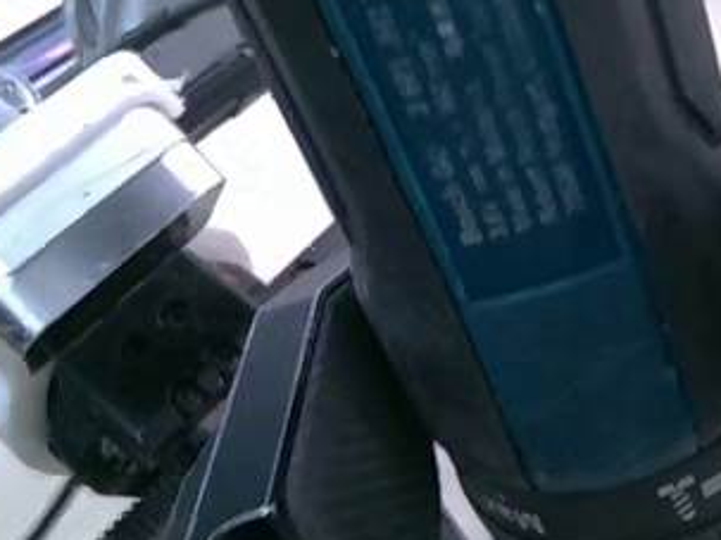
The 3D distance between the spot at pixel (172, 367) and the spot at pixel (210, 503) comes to 11.5 cm.
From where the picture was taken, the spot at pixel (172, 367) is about 17.9 cm away.
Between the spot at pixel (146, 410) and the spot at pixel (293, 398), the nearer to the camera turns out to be the spot at pixel (293, 398).
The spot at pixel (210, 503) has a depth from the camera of 6.6 cm.
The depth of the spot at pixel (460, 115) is 6.1 cm.
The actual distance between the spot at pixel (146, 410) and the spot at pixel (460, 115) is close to 12.9 cm.
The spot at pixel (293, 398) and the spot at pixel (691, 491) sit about 3.4 cm from each other.
